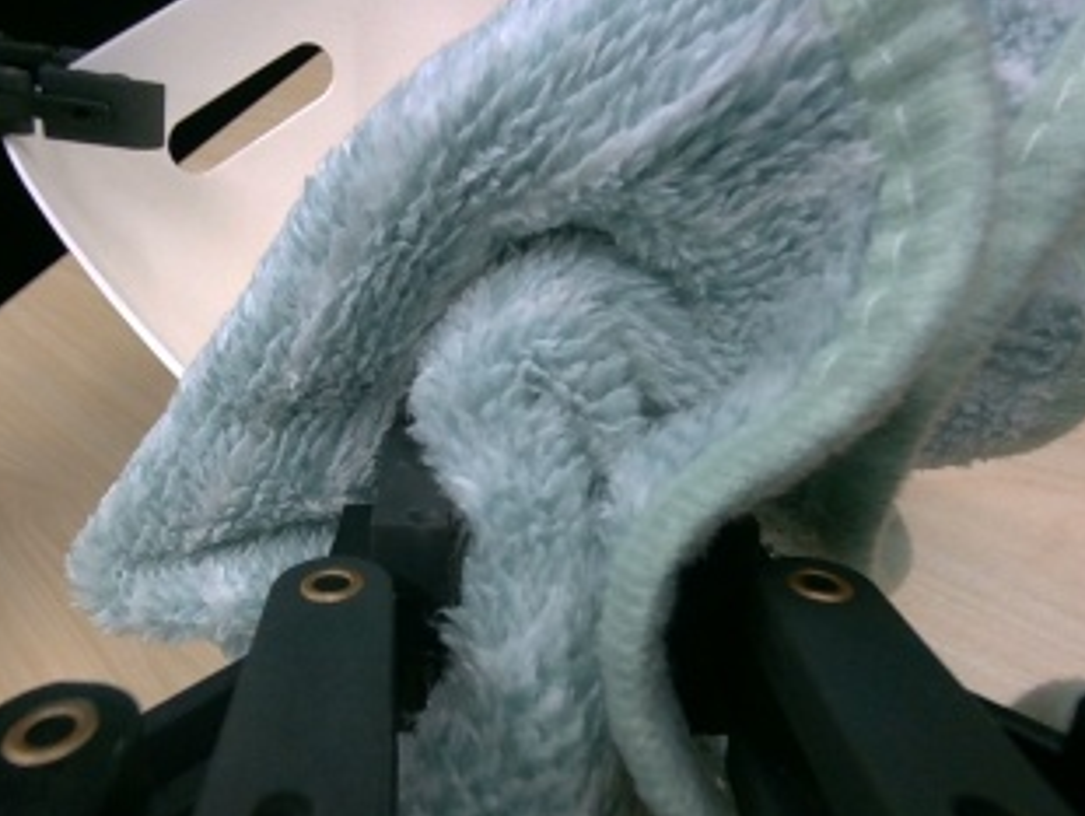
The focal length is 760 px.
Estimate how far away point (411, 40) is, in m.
0.320
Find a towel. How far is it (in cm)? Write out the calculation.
Location: (631, 257)
Opposite edges: (391, 94), (880, 513)
Span in pixels = √((880 − 391)² + (513 − 94)²) = 644 px
Actual span ≈ 6.4 cm
Depth = focal length × actual span / span in pixels = 760 × 6.4 / 644 = 7.6 cm
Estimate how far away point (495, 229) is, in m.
0.073
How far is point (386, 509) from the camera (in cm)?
7.8
